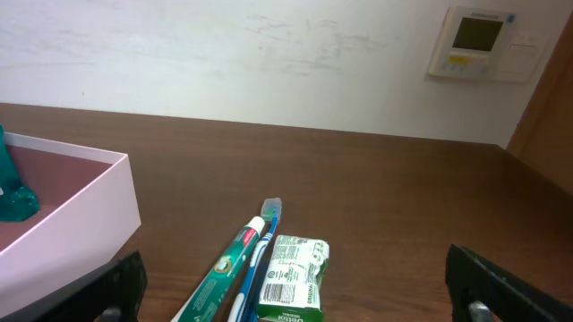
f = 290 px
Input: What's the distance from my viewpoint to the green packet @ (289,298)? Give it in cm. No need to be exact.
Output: Close to 24 centimetres.
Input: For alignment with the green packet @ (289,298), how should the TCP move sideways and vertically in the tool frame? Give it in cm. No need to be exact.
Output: The offset is 0 centimetres to the right and 13 centimetres down.
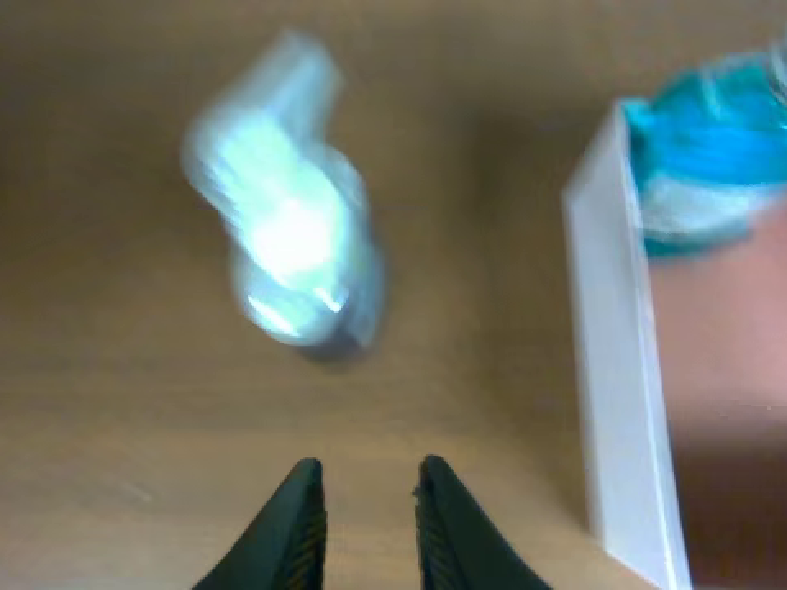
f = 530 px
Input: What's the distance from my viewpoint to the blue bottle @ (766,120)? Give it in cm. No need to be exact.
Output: Close to 17 centimetres.
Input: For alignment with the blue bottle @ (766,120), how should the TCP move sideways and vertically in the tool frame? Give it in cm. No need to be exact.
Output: The offset is 13 centimetres to the right and 5 centimetres up.
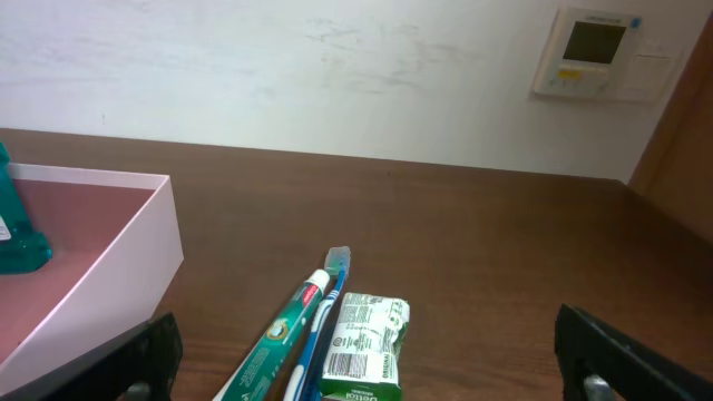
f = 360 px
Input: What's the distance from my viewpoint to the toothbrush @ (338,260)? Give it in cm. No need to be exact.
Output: Close to 36 centimetres.
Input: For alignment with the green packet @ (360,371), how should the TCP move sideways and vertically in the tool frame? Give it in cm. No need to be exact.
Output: The offset is 0 centimetres to the right and 13 centimetres down.
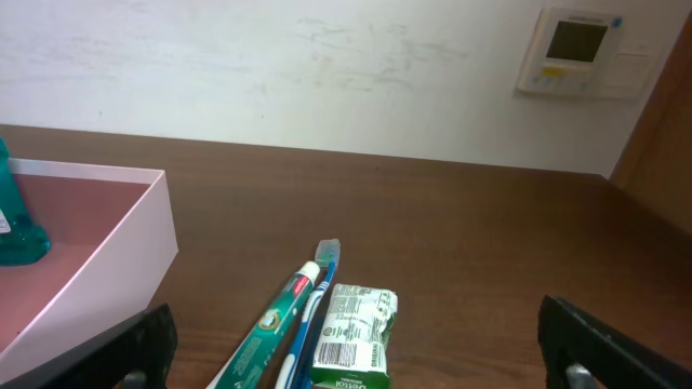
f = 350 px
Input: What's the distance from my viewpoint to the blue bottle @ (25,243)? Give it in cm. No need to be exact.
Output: Close to 31 centimetres.
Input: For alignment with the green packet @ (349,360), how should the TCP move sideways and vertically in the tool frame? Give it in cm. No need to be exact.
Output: The offset is 0 centimetres to the right and 13 centimetres down.
